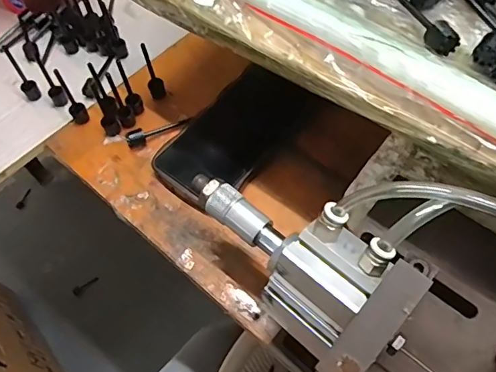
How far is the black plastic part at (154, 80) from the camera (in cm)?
42.1
